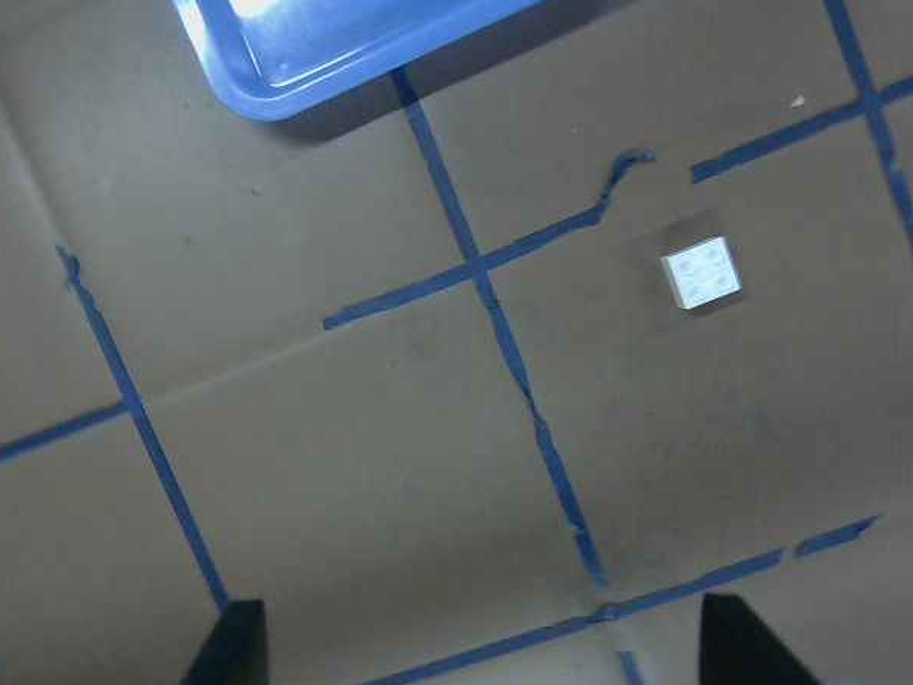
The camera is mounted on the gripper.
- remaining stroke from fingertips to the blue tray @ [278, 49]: 0.293 m
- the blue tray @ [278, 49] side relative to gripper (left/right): Left
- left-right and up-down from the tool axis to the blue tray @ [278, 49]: 0.102 m left, 0.211 m up
